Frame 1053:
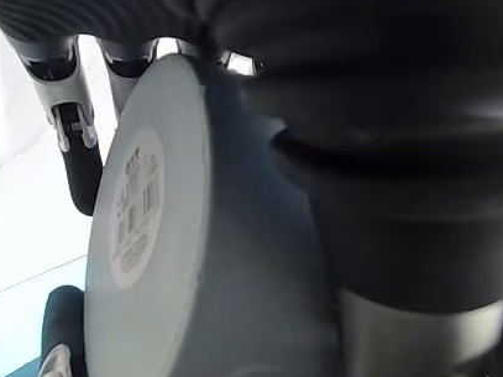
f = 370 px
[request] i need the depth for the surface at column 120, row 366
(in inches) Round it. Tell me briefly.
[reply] Approximately 4 inches.
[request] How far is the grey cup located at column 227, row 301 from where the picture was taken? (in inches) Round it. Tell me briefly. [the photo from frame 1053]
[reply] About 3 inches from the camera.
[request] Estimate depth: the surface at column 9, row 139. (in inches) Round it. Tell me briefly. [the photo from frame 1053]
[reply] Depth: 26 inches.
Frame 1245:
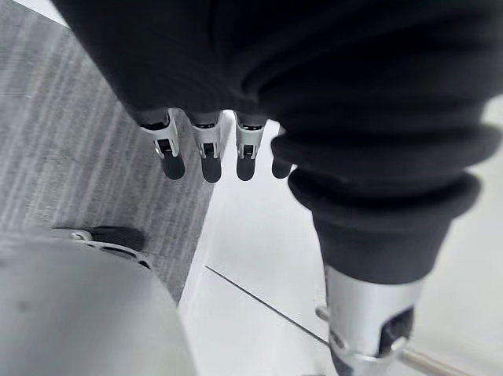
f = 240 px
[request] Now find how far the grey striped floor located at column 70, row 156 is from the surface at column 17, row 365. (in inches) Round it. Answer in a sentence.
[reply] It's about 20 inches.
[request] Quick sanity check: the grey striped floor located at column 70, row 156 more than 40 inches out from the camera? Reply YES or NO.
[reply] NO
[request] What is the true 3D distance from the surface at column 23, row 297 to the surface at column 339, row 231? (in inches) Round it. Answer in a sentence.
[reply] It comes to 5 inches.
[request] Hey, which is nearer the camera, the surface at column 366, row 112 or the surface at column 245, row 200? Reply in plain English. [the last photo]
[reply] The surface at column 366, row 112, by the look of it.
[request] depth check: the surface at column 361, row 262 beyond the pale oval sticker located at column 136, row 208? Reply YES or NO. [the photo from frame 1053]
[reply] NO
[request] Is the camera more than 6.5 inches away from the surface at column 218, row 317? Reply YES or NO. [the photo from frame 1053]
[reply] NO
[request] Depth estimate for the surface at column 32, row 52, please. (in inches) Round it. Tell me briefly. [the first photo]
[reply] 4 inches from the camera.
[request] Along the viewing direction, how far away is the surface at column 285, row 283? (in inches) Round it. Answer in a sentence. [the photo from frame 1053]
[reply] Its depth is about 3 inches.
